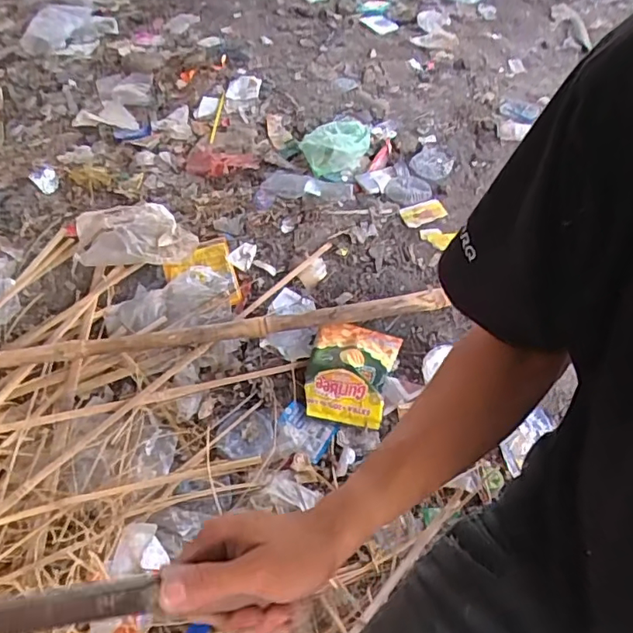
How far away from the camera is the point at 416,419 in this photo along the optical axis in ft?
1.425

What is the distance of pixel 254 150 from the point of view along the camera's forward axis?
1200mm

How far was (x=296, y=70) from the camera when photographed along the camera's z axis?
4.729 feet

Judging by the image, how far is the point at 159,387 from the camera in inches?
34.15

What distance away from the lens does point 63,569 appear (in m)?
0.708

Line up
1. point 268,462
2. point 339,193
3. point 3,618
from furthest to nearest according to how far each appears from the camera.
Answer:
point 339,193 → point 268,462 → point 3,618

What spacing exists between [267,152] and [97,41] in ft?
2.259

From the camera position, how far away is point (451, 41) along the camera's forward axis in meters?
1.548

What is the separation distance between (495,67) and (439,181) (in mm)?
549

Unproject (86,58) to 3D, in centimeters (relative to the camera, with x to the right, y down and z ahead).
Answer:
(-61.6, -69.1, 145.3)

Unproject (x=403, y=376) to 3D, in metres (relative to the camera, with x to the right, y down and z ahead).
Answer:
(0.144, 0.099, 0.893)

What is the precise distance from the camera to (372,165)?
1202mm

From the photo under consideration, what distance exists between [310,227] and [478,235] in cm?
70.9

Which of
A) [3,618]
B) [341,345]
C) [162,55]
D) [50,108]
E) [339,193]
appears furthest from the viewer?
[162,55]

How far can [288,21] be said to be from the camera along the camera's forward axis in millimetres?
1630

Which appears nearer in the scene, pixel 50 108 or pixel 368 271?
pixel 368 271

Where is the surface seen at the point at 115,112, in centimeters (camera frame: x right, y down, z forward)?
(-49.1, -49.6, 132.3)

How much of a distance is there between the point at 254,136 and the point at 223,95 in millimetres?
190

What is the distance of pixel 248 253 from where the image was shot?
3.436ft

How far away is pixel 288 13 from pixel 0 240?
1.134 m

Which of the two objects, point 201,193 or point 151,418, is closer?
point 151,418

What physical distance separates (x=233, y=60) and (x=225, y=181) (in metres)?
0.480
